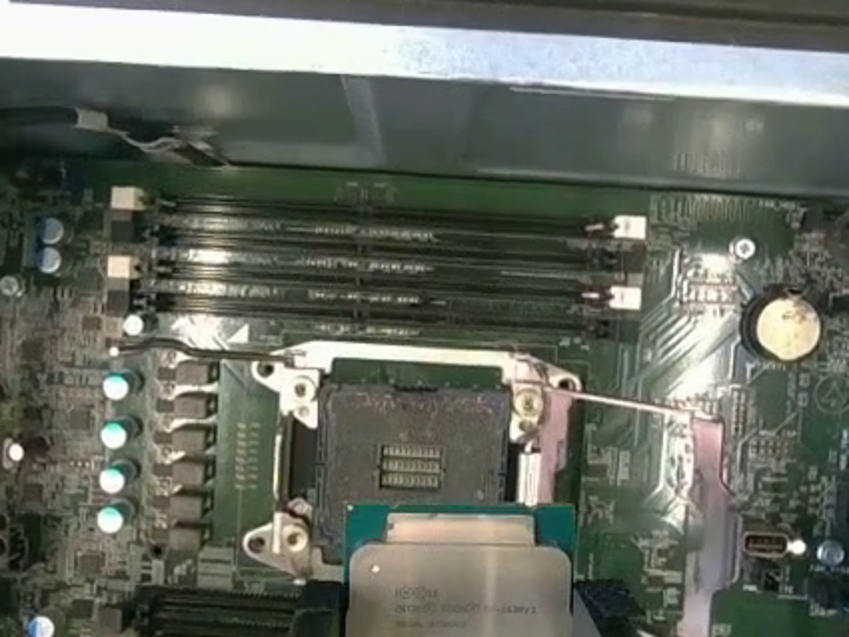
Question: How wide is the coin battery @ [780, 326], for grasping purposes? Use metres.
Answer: 0.024 m

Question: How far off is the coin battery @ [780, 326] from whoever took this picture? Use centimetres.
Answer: 24.4 cm

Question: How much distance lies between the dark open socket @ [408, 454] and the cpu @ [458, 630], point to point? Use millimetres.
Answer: 98 mm

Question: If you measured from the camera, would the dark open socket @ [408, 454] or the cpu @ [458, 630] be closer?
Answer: The cpu

